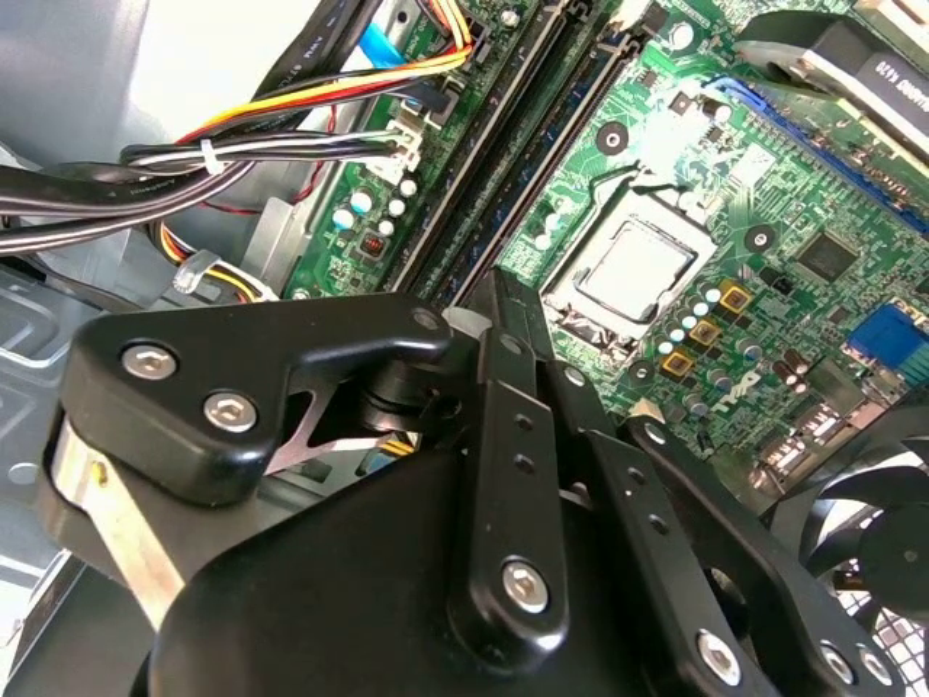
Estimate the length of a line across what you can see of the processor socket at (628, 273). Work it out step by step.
Real size ≈ 4.9 cm
Edges: (575, 237), (670, 302)
Size in the image = √((670 - 575)² + (302 - 237)²) = 115 px
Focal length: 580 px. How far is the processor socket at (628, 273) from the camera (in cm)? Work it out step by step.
Depth = focal length · real size / size in the image = 580 · 4.9 / 115 = 24.7 cm
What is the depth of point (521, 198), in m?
0.205
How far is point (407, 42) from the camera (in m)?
0.194
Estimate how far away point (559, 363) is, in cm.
13.2
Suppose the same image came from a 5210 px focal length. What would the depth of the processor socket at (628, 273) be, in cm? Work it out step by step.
Depth = focal length · real size / size in the image = 5210 · 4.9 / 115 = 222.0 cm
